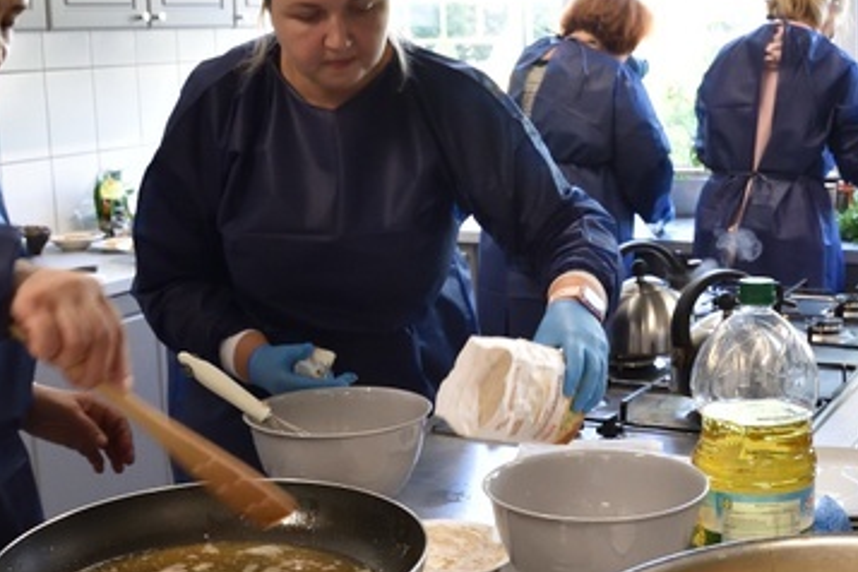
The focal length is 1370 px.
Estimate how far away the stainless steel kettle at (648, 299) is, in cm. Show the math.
Edges: (655, 241), (636, 371)
True size ≈ 24.9 cm
Apparent size = √((655 - 636)² + (371 - 241)²) = 131 px
Depth = focal length · true size / apparent size = 1370 · 24.9 / 131 = 260.4 cm
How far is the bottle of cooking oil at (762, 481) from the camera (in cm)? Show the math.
Edges: (754, 399), (754, 540)
True size ≈ 14.5 cm
Apparent size = 540 - 399 = 141 px
Depth = focal length · true size / apparent size = 1370 · 14.5 / 141 = 140.9 cm
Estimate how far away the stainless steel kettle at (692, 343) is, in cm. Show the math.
Edges: (738, 269), (675, 392)
True size ≈ 23.4 cm
Apparent size = √((738 - 675)² + (392 - 269)²) = 138 px
Depth = focal length · true size / apparent size = 1370 · 23.4 / 138 = 232.3 cm
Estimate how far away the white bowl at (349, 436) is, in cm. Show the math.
Edges: (246, 422), (421, 451)
True size ≈ 22.6 cm
Apparent size = √((421 - 246)² + (451 - 422)²) = 177 px
Depth = focal length · true size / apparent size = 1370 · 22.6 / 177 = 174.9 cm
